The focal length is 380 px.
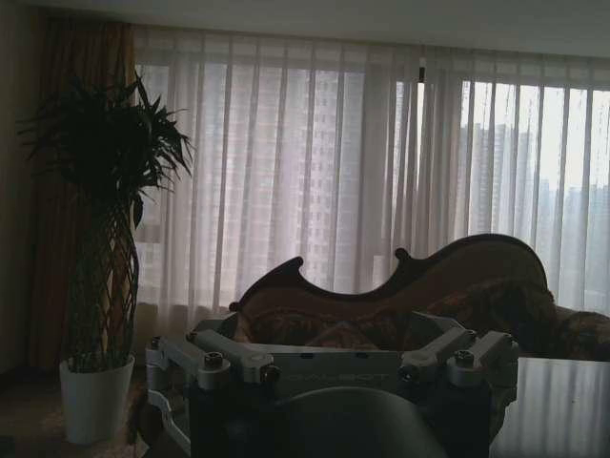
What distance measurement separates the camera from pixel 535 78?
2643 millimetres

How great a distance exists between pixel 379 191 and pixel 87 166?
5.737ft

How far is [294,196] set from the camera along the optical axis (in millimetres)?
2566

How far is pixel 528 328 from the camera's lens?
5.523 ft

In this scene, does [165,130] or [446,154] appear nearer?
[165,130]

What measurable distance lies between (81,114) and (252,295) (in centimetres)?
115.7

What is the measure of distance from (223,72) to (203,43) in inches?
9.23

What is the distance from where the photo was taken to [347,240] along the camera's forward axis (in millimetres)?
2580

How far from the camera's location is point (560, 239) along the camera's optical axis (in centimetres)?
263.1

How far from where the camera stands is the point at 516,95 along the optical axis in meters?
2.641

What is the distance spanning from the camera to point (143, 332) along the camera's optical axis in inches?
100.61

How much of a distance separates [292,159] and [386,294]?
1.133m

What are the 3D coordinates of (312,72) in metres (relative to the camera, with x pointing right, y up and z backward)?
(0.040, 1.096, -2.562)

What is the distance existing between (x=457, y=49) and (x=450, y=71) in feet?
0.504

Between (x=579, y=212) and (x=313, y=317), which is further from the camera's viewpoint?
(x=579, y=212)

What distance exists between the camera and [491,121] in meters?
2.637

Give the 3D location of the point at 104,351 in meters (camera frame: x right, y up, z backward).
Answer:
(-1.089, -0.638, -2.008)

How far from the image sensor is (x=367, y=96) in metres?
2.582

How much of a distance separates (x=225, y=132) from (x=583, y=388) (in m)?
2.379

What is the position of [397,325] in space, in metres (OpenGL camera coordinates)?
(0.435, -0.440, -1.783)

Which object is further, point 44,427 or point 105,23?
point 105,23
